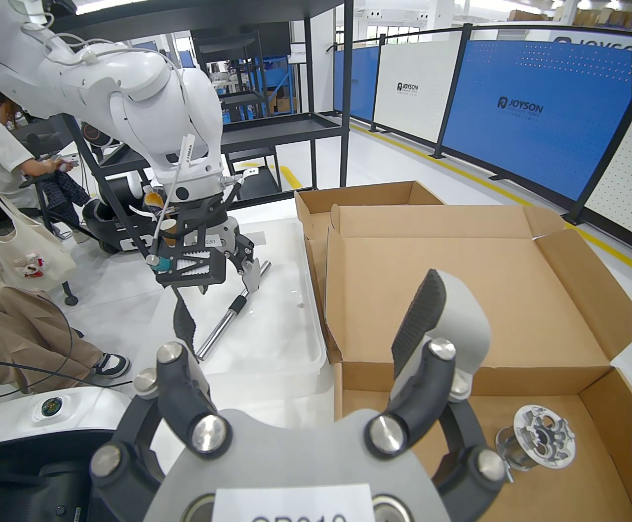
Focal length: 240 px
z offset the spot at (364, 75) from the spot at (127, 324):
1.44 m.
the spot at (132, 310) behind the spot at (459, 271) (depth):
0.88 m.
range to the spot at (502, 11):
2.73 m.
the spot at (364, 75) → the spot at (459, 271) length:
3.07 m.
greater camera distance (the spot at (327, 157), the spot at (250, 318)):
The spot at (327, 157).
